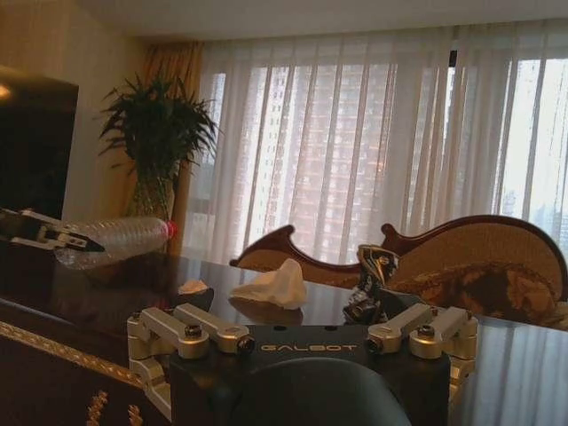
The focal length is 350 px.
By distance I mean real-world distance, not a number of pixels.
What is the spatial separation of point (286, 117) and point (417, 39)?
42.17 inches

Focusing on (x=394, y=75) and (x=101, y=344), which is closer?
(x=101, y=344)

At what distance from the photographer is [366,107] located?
2.506 metres

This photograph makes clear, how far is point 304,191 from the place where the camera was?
8.590 ft

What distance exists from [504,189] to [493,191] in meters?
0.065

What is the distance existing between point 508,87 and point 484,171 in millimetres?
566

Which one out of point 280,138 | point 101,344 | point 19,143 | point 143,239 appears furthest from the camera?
point 280,138

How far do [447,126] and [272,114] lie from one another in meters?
1.282

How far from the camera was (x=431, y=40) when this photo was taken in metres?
2.387

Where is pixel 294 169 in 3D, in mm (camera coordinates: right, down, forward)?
(105, -351, 2658)

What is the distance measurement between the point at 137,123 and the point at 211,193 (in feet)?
3.001

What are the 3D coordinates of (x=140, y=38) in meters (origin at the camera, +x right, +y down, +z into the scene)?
(-1.152, -1.455, 2.836)

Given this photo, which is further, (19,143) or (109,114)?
(109,114)

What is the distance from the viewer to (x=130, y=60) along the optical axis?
9.402 ft

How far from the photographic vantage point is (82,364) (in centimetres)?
32.6

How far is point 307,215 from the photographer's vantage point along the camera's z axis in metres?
2.599

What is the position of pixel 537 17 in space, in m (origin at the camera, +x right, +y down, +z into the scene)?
(1.470, -1.133, 1.976)

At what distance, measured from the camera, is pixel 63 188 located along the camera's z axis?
225.1 centimetres

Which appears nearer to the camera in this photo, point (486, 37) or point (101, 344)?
point (101, 344)

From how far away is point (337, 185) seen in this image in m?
2.537

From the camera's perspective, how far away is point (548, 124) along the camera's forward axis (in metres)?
2.137

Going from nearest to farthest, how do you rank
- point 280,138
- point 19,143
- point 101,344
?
point 101,344 < point 19,143 < point 280,138

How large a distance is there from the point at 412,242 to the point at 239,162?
1.561 meters
